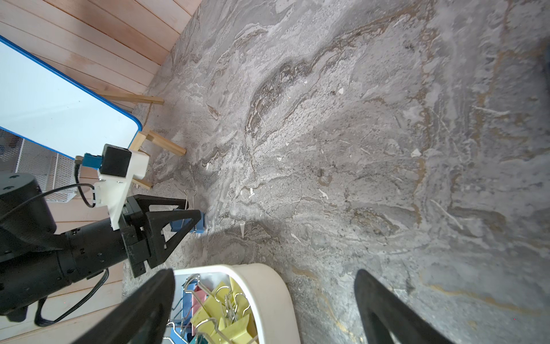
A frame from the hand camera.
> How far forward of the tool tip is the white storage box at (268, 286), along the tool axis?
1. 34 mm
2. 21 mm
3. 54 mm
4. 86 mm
3
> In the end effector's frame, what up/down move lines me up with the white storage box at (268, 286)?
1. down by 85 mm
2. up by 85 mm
1
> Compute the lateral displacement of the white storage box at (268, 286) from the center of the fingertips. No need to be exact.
Right by 3 mm
